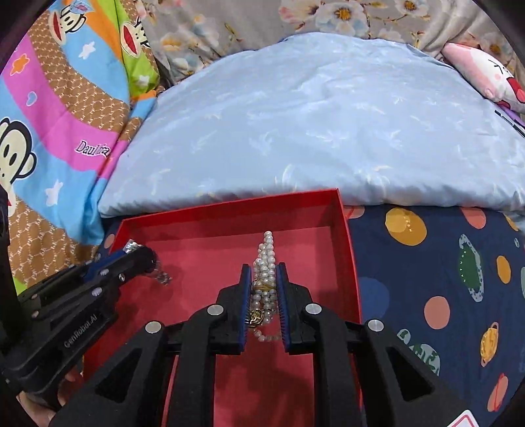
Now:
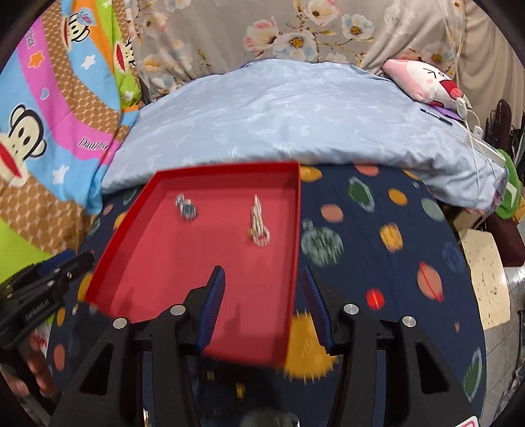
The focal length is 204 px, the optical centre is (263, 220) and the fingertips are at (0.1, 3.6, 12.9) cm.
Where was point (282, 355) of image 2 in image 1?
out of view
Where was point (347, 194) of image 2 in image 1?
[458, 274]
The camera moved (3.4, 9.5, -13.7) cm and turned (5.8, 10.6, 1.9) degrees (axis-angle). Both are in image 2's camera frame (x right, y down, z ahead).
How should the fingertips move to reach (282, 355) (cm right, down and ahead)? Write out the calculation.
Same point in image 1: out of view, so can't triangulate
Depth by eye ≈ 15.9 cm
Right of the camera ≈ 1.8 cm
Down from the camera ≈ 12.5 cm
Offset = (right, down, depth) - fingertips = (1.8, 12.5, 15.9) - (0.1, 3.6, 12.9) = (1.7, 8.9, 3.0) cm
Would closing now pinch that exact spot? no
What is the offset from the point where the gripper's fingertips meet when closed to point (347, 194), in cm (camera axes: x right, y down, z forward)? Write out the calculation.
Same point in image 1: (458, 274)
Lens distortion: too large to triangulate
Depth by eye ≈ 28.4 cm
Right of the camera ≈ 12.5 cm
Down from the camera ≈ -3.9 cm
Offset = (right, down, depth) - fingertips = (12.5, -3.9, 28.4) - (0.1, 3.6, 12.9) = (12.4, -7.5, 15.5) cm
Would closing now pinch that exact spot? no
